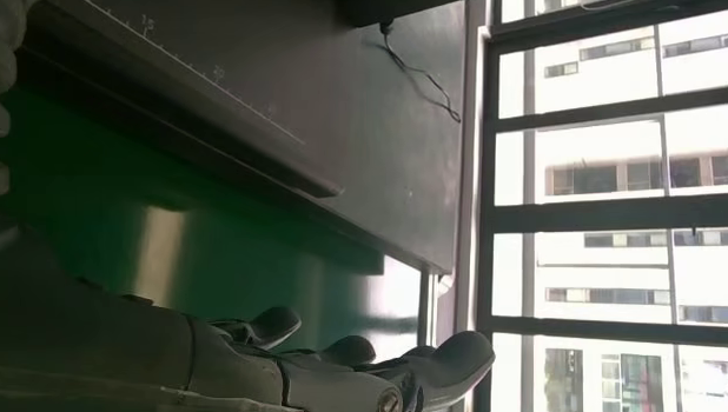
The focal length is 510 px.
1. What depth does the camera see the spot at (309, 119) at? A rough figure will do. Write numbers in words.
Thirty-one centimetres
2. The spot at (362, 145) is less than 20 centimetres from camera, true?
No
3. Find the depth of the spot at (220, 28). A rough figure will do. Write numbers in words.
Twenty-five centimetres
